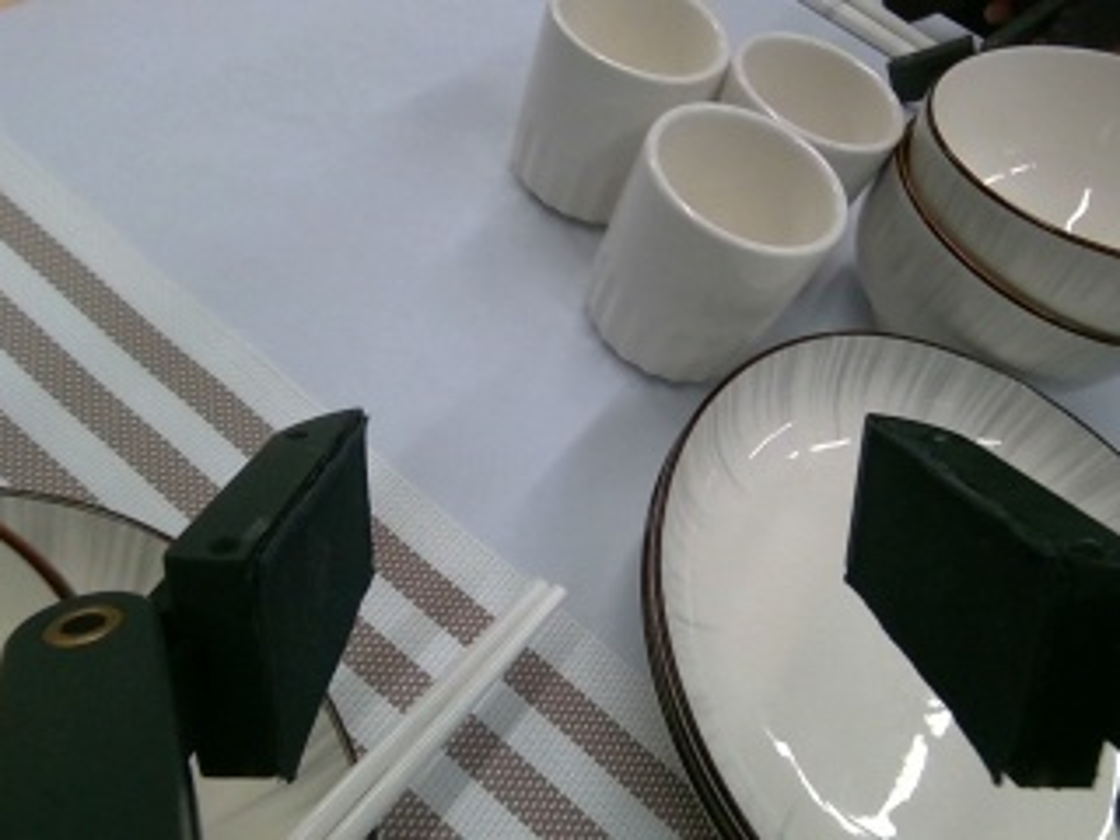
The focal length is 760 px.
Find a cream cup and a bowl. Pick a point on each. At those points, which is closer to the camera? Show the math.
Cream cup: at (796, 78), depth: about 27.8 cm
Bowl: at (946, 302), depth: about 24.2 cm
Comparison: 24.2 < 27.8
Answer: bowl
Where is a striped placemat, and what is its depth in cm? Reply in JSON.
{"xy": [19, 362], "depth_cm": 20.9}
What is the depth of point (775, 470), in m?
0.230
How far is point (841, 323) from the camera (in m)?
0.296
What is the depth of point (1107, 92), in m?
0.266
